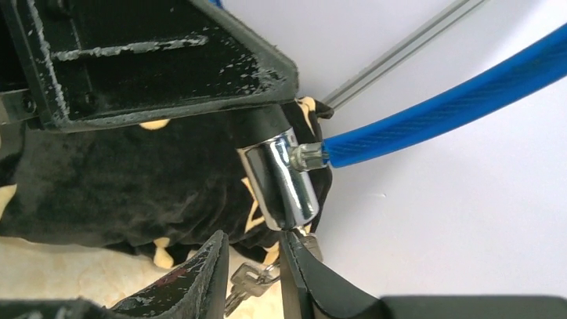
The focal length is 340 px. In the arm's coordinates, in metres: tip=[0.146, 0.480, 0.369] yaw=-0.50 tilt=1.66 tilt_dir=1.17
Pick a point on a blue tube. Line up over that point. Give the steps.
Blue tube: pixel (561, 54)
Where the gripper would land: (255, 237)
Offset right in the image ≈ 0.007 m
Offset up in the image ≈ 0.006 m
Image right, in the arm's axes = (cos(yaw), sin(yaw)) = (cos(-0.50), sin(-0.50)) = (0.878, -0.479)
Image up, in the arm's axes = (-sin(yaw), cos(yaw)) = (0.479, 0.878)
Move = offset right · image right + offset up · image up = 0.007 · (0.878, -0.479) + 0.006 · (0.479, 0.878) = (0.009, 0.002) m
New position = tip + move = (0.146, 0.480) + (0.009, 0.002) = (0.155, 0.482) m
Length of the move = √(0.009² + 0.002²) = 0.009 m
Already lined up (within 0.02 m)? 0.009 < 0.02, so yes
